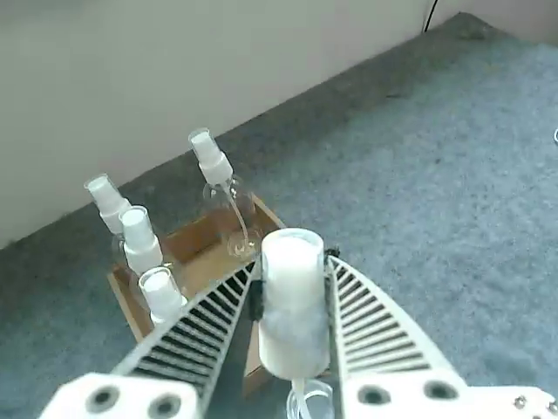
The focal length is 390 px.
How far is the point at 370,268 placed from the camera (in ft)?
1.195

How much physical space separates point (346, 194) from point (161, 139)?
0.234 m

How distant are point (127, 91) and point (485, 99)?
1.431 feet

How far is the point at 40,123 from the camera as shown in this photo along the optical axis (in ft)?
1.296

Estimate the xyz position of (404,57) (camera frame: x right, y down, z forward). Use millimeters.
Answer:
(192, -230, 600)

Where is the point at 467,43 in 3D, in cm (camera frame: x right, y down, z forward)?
(28.9, -25.4, 60.5)

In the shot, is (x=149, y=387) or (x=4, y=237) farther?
(x=4, y=237)

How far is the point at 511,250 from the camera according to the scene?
0.359 meters

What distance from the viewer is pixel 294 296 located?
0.127m

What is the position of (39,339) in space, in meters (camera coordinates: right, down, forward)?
(-0.218, 0.118, 0.359)

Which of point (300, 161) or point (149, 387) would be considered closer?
point (149, 387)

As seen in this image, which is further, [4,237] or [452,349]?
[4,237]

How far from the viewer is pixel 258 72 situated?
1.670 ft

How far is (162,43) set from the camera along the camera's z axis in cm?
41.9

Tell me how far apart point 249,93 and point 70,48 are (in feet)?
0.708

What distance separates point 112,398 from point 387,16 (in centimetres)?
63.0

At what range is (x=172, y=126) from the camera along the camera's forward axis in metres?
0.480

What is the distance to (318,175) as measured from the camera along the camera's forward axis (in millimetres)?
453

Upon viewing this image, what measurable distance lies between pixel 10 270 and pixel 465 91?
0.584 metres

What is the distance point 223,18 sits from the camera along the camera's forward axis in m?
0.441

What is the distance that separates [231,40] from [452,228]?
32.1 centimetres

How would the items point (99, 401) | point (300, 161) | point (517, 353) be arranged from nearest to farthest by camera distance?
point (99, 401) < point (517, 353) < point (300, 161)

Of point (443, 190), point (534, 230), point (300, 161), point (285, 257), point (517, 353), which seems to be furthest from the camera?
point (300, 161)
